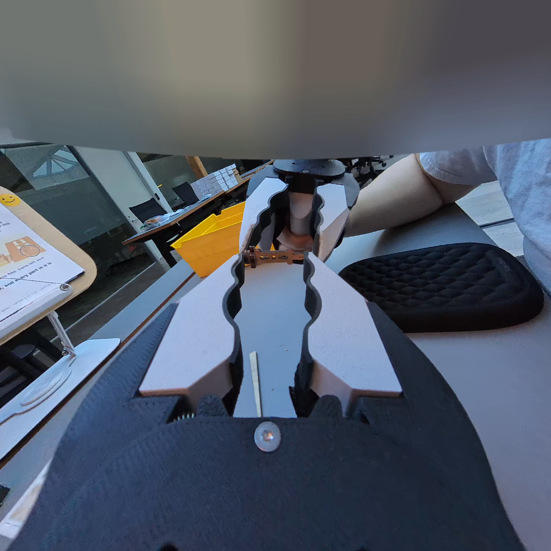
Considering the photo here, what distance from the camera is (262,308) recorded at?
35.6 centimetres

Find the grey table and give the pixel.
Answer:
(447, 372)

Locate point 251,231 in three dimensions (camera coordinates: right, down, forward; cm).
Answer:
(-1.7, -3.1, 16.3)

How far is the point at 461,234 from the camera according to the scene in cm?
31.3

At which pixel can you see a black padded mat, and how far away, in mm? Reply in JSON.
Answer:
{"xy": [441, 283], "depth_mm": 234}

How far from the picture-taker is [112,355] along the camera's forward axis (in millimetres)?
424

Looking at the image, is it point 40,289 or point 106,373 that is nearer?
point 106,373

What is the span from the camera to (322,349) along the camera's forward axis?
7.4 centimetres

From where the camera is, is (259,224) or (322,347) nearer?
(322,347)

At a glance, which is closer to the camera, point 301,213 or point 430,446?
point 430,446

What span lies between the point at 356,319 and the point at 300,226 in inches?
6.81

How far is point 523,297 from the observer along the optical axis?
18.7cm

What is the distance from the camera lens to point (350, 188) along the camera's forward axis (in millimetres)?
206

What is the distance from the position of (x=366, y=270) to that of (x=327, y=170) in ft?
0.455

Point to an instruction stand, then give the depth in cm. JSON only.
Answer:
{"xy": [29, 262], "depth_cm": 36.8}

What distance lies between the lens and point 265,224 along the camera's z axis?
7.38 inches

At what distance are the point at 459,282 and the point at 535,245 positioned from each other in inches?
2.45

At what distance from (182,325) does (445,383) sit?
8.4 cm

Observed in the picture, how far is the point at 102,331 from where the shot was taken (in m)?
0.539

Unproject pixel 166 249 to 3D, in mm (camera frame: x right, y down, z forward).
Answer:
(-1187, -285, 2507)
